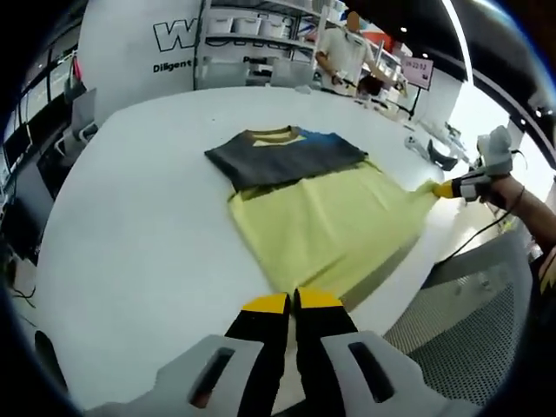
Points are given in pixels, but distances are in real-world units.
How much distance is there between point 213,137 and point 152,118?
1.110 feet

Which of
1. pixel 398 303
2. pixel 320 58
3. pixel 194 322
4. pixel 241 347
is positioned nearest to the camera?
pixel 241 347

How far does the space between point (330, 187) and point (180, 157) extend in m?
0.29

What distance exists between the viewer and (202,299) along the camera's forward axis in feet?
0.51

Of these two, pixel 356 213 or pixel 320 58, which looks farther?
pixel 320 58

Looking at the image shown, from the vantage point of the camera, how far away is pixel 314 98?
90.0 centimetres

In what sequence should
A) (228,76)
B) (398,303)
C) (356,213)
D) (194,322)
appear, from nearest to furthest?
(194,322), (398,303), (356,213), (228,76)

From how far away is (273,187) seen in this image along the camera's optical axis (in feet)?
0.93

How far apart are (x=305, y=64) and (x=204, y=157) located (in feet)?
7.95

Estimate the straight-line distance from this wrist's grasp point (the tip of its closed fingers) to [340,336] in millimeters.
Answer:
73

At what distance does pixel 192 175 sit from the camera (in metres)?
0.28

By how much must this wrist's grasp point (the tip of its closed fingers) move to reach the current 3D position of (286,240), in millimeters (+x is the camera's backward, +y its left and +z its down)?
(-94, -7, -12)

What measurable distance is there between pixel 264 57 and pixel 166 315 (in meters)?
3.14

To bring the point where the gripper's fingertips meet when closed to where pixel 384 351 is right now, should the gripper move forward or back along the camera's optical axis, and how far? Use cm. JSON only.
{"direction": "back", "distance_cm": 8.1}

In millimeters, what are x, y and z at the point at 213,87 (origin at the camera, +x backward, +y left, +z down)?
(-1520, 721, -1255)

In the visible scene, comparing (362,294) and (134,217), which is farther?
(134,217)

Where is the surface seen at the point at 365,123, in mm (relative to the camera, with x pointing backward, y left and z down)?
(-702, -368, -376)

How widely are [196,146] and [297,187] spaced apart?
23.6 cm

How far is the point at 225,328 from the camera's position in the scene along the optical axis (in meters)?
0.14

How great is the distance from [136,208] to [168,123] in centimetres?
35.5

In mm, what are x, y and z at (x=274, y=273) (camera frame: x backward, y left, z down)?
(-187, 9, 69)

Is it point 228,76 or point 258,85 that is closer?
point 228,76

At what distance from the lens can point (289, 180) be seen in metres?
0.30

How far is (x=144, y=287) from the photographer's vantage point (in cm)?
14.6

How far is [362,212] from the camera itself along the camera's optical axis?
278 millimetres

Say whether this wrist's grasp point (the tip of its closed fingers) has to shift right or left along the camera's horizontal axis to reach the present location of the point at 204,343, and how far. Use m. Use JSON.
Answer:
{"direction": "left", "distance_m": 0.026}

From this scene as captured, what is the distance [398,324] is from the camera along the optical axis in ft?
0.51
